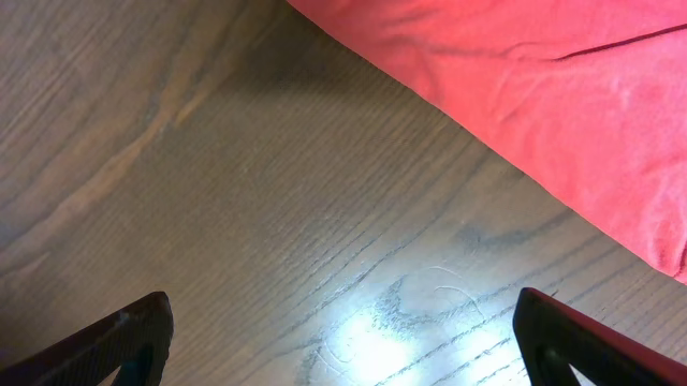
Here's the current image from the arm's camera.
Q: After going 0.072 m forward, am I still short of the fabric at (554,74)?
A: yep
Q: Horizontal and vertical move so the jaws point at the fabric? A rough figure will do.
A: right: 0.13 m; up: 0.05 m
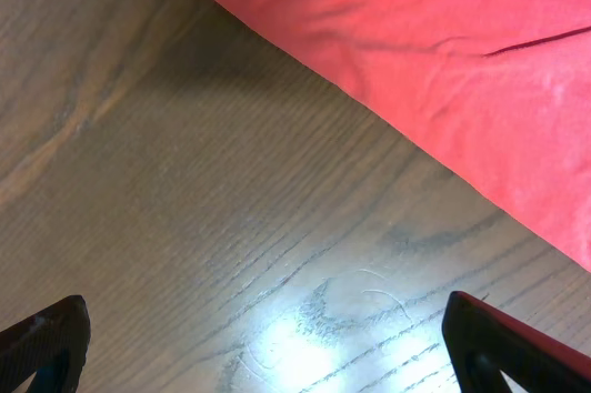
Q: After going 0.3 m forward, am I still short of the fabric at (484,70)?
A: nope
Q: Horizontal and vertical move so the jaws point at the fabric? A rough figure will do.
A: right: 0.13 m; up: 0.05 m
